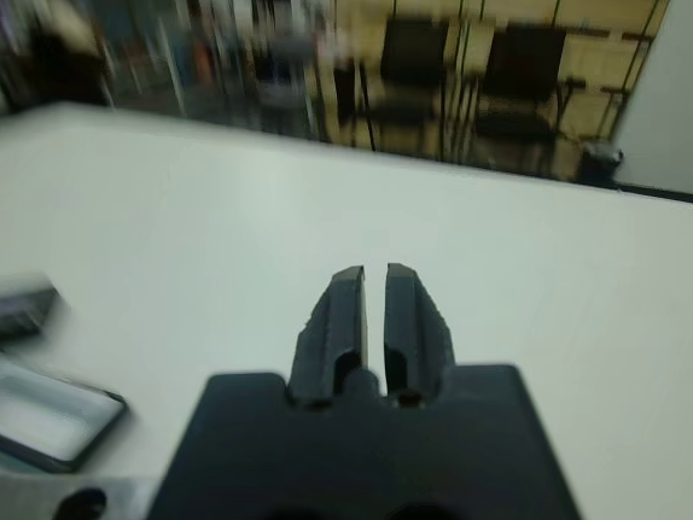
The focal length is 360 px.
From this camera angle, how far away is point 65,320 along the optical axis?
0.365 m

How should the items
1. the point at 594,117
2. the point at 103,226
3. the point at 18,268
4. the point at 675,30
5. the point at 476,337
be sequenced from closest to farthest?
1. the point at 476,337
2. the point at 18,268
3. the point at 103,226
4. the point at 675,30
5. the point at 594,117

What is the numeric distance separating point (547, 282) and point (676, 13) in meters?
2.484

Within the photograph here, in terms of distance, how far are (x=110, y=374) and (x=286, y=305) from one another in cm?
15.4

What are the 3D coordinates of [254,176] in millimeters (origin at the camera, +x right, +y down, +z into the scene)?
(-180, -163, 736)

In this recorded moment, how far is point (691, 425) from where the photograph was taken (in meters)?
0.216

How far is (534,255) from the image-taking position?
422mm

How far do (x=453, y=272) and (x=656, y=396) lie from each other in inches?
8.29

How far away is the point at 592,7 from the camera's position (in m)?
2.048

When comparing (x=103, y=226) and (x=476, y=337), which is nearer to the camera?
(x=476, y=337)

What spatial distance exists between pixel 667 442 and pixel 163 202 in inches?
27.72

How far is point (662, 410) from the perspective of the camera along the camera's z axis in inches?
8.95

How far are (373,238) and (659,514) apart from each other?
0.378 metres

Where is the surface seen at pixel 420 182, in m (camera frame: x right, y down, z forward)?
(0.138, -0.142, 0.666)

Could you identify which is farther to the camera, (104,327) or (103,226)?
(103,226)

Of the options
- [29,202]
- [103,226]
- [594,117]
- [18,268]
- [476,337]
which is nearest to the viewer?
[476,337]

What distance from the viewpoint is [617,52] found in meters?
2.068

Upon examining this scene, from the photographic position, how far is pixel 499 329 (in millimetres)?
312

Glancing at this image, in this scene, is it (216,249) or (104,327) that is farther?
(216,249)

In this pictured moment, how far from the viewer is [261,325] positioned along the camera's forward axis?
33.9 cm

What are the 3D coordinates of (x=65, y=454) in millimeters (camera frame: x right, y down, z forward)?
(-166, 115, 212)

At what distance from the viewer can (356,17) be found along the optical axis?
252.0 centimetres

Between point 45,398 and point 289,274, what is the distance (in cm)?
23.1
